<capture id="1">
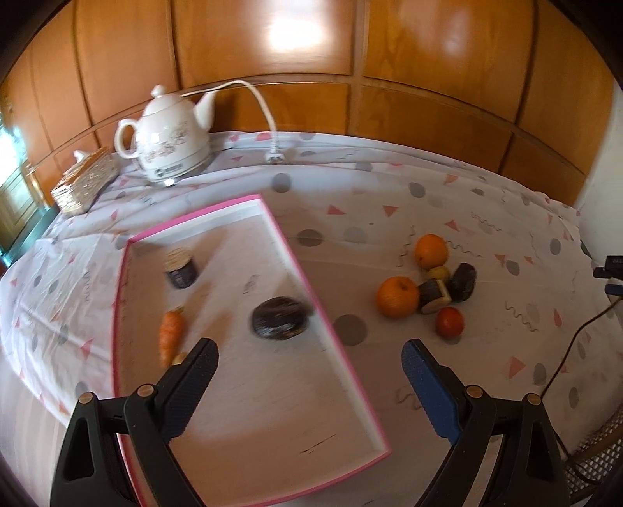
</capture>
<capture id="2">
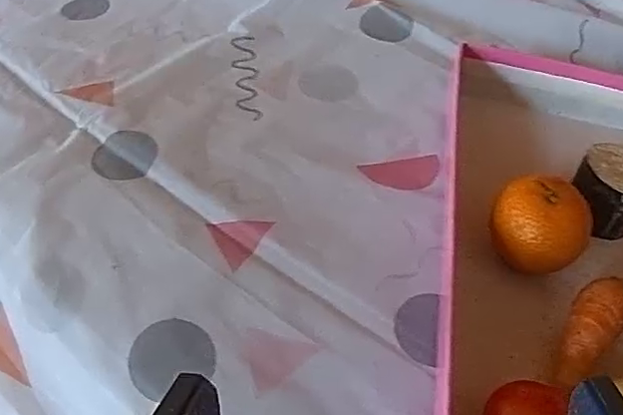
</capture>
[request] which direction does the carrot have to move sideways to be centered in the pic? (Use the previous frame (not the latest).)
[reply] right
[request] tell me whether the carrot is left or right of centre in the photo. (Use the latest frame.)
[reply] right
